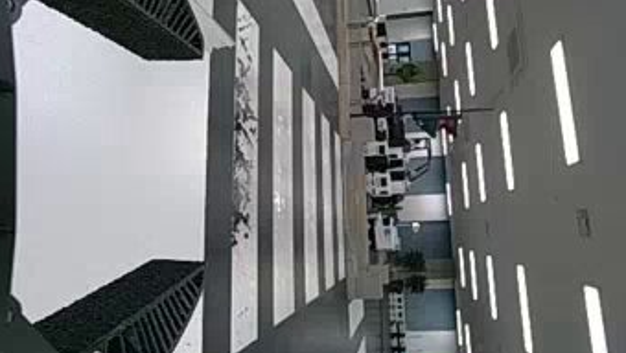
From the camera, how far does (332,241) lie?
17.962 feet

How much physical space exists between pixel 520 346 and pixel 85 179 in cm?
718.2

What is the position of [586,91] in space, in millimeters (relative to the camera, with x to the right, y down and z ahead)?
(2464, -771, 3342)

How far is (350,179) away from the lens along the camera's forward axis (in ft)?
23.409

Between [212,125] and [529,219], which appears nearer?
[212,125]

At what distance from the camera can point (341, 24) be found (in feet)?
22.668

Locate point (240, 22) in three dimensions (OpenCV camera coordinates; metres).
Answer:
(-0.491, -1.052, 2.733)

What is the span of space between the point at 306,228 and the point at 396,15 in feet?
46.572

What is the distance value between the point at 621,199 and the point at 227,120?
9.846 ft

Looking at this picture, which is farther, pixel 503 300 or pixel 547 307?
pixel 503 300

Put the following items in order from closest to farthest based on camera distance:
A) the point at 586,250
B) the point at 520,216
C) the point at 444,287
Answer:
the point at 586,250 → the point at 520,216 → the point at 444,287

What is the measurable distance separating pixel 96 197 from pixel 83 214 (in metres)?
0.023

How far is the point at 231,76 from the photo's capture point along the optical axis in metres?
2.549

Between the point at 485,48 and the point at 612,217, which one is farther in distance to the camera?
the point at 485,48

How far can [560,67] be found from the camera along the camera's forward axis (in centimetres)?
381.3

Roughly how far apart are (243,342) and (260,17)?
2346mm

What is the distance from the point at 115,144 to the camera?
47.2 cm

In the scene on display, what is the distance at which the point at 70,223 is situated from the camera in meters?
0.421

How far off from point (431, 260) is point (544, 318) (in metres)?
10.443

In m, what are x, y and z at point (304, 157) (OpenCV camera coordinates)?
(-0.077, -0.207, 4.229)

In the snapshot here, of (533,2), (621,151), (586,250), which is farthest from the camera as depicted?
(533,2)

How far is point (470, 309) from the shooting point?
36.053 feet

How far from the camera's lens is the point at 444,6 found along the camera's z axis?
12.035 meters
